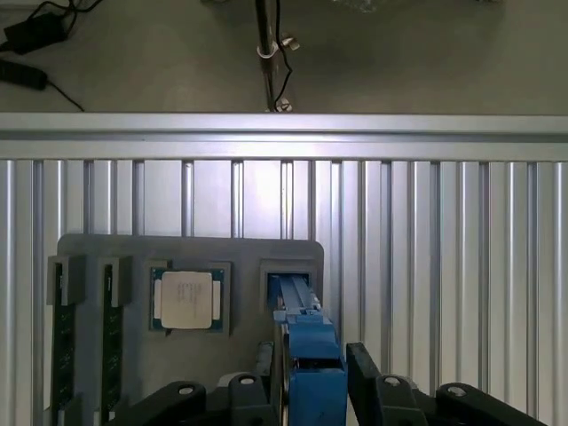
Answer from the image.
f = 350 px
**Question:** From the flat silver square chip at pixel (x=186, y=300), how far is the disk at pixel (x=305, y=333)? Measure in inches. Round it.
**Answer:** 6 in.

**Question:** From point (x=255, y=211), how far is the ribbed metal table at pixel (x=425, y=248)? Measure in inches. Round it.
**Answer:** 5 in.

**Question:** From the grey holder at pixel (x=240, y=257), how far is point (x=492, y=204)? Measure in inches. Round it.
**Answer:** 8 in.

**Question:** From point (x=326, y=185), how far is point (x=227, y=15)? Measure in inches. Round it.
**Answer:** 42 in.

